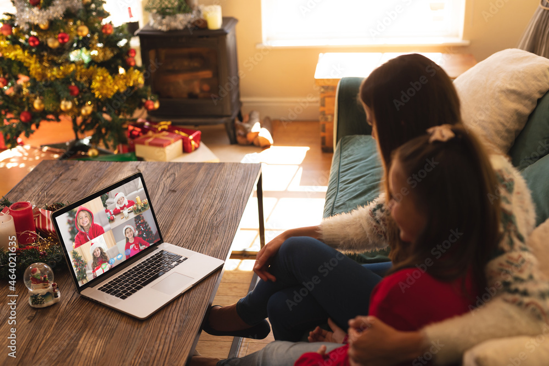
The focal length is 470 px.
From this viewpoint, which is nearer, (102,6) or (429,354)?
(429,354)

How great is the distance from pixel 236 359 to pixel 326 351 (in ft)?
0.84

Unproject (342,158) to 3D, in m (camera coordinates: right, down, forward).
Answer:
(0.30, -0.11, 2.07)

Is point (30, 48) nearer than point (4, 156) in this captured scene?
Yes

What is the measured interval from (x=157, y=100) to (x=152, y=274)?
2.17 metres

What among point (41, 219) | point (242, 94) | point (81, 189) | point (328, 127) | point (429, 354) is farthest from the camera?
point (242, 94)

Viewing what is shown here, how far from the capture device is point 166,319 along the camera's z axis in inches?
41.3

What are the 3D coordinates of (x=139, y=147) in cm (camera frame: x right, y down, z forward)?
(-84, -22, 295)

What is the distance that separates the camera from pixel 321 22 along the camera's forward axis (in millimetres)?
3566

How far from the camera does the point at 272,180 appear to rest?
2.84 meters

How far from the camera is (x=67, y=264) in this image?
1096 millimetres

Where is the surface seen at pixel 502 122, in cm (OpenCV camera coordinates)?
(72, -19, 150)

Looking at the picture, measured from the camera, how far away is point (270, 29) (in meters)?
3.62

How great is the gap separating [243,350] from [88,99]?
5.95 ft

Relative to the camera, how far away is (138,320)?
3.43 feet

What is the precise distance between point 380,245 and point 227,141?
7.40 ft

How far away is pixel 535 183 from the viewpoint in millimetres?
1270

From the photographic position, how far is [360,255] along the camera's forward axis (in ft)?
4.83

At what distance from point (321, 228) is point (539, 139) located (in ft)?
2.29

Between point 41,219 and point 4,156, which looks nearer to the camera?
point 41,219

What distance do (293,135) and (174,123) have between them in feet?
2.94

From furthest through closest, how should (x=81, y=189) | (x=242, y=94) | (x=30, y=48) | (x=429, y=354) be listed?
(x=242, y=94), (x=30, y=48), (x=81, y=189), (x=429, y=354)

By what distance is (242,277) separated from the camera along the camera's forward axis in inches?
78.7
